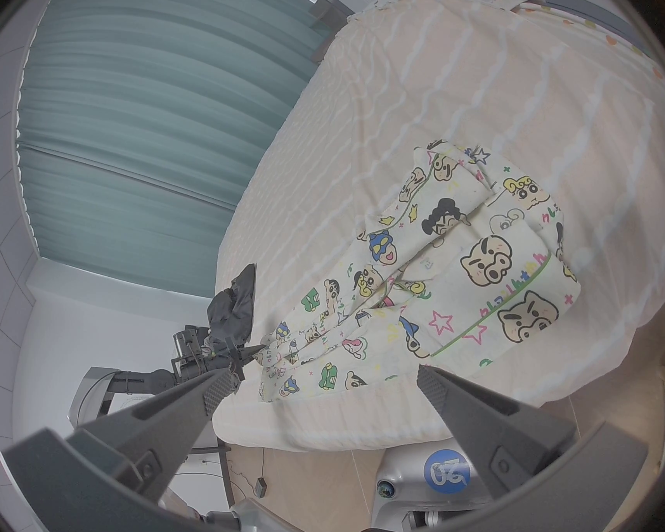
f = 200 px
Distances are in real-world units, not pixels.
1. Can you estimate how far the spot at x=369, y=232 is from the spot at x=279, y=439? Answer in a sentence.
The spot at x=279, y=439 and the spot at x=369, y=232 are 51.2 centimeters apart.
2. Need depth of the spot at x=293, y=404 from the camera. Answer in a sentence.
Looking through the camera, the spot at x=293, y=404 is about 36.0 centimeters away.
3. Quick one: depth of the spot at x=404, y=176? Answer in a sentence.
Measured from the camera, the spot at x=404, y=176 is 29.0 centimeters away.
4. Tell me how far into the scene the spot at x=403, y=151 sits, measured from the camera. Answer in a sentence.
Measured from the camera, the spot at x=403, y=151 is 29.8 centimeters away.
